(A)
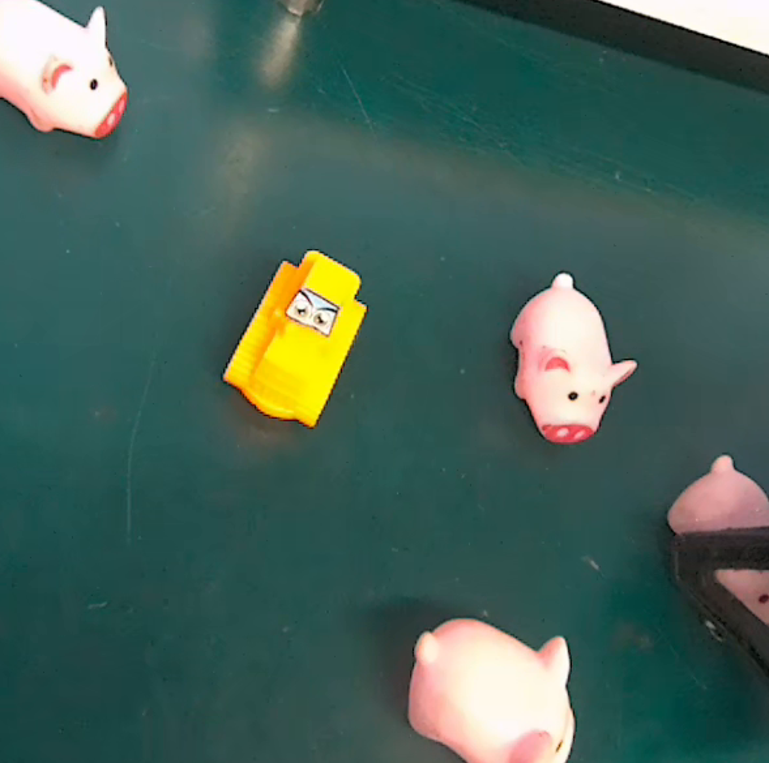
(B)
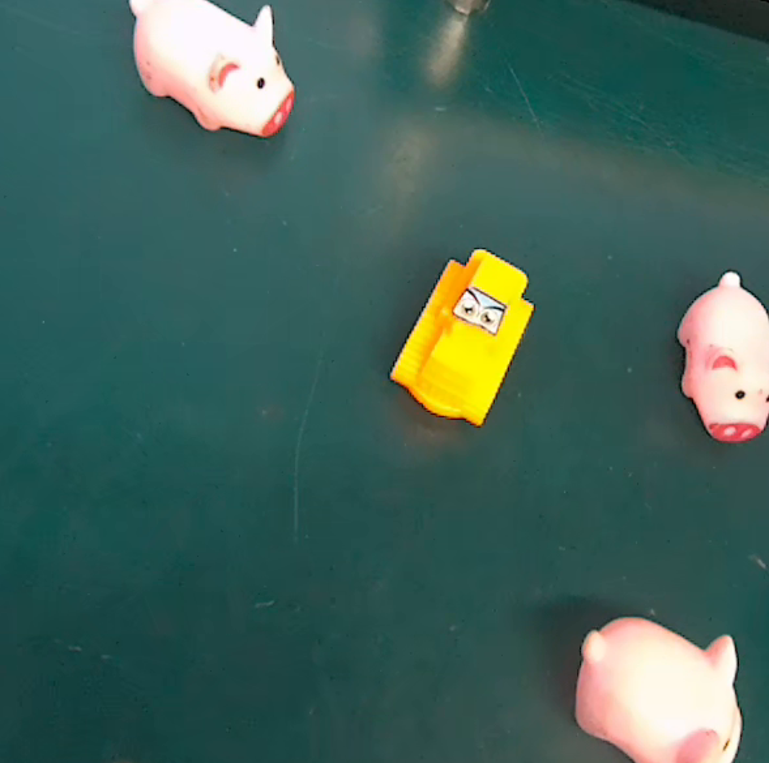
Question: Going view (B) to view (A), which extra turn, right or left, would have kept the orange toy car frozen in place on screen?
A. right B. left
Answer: B. left

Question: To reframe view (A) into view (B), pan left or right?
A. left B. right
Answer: A. left

